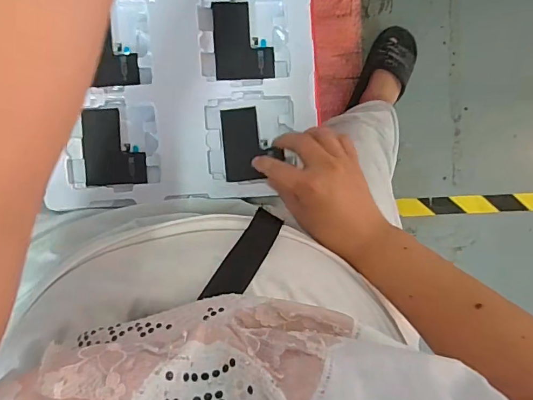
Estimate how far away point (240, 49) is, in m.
0.442
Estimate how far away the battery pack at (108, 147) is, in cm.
44.0
